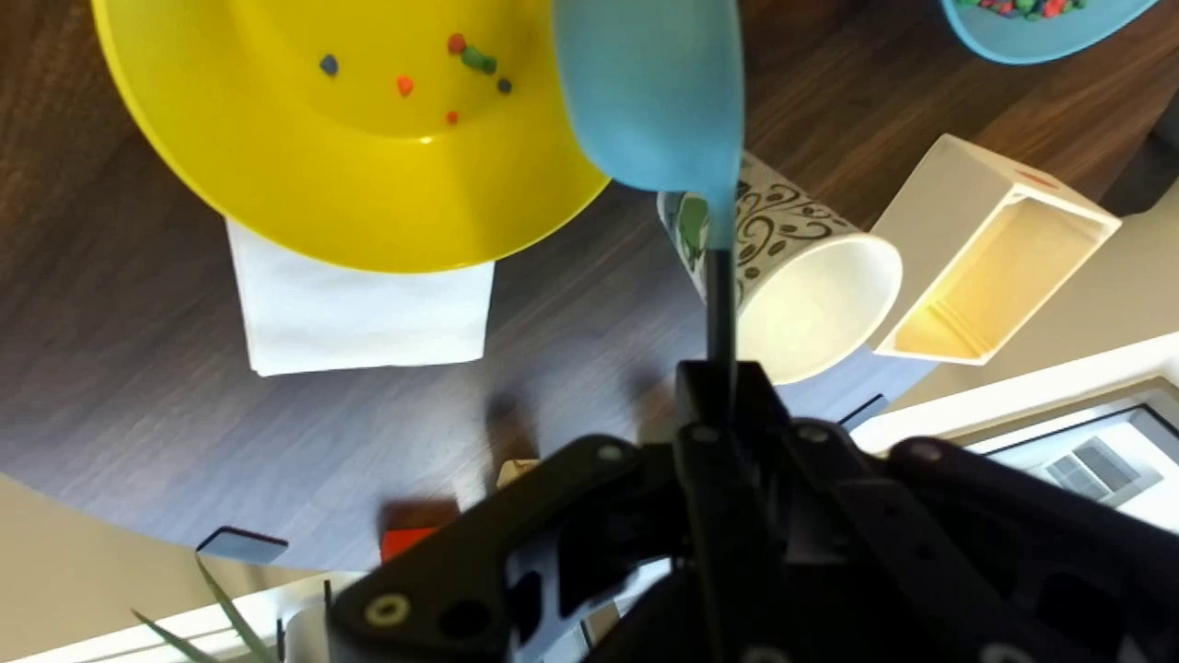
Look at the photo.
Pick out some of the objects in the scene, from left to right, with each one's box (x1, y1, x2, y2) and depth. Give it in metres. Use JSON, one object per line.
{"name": "yellow plate", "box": [93, 0, 607, 273], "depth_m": 0.294}
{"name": "white napkin", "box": [227, 219, 494, 377], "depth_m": 0.351}
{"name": "patterned paper cup", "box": [658, 153, 902, 384], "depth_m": 0.325}
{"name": "white rectangular box", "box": [868, 134, 1121, 365], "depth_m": 0.508}
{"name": "blue bowl", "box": [941, 0, 1157, 64], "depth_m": 0.313}

